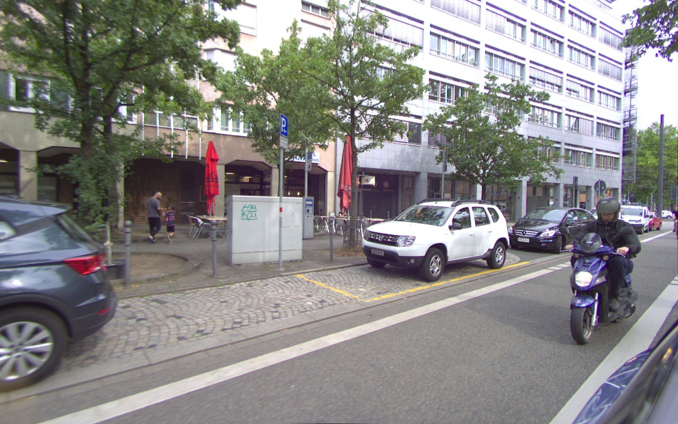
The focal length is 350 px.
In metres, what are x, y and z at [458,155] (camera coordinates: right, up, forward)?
(7.16, 2.89, 20.15)

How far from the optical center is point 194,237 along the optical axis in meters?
13.0

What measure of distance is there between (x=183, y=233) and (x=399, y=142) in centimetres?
1525

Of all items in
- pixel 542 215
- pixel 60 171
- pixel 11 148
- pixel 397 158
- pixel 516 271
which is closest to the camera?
pixel 60 171

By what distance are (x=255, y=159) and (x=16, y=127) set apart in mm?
10082

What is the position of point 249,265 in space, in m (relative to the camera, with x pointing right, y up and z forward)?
(-1.85, -1.21, 7.68)

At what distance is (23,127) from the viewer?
47.8ft

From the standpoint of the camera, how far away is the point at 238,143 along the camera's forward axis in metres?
18.8

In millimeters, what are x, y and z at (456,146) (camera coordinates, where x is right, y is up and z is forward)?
(7262, 3502, 20884)

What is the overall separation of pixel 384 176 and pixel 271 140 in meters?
14.7

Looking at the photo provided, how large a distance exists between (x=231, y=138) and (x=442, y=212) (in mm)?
12818

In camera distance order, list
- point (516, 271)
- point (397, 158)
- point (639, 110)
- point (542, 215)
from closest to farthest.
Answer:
point (516, 271) → point (542, 215) → point (397, 158) → point (639, 110)

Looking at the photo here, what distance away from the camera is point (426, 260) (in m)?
6.98

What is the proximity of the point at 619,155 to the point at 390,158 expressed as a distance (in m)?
32.2

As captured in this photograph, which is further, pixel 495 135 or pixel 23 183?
pixel 495 135

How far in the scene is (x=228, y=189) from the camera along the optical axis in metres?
21.1

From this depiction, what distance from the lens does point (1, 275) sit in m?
2.73

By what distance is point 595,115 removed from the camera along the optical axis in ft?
119

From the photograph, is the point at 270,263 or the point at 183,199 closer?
the point at 270,263

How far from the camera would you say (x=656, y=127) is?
3081 inches

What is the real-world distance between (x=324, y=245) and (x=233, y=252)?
4.40 metres

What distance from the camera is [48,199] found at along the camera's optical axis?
3606 mm
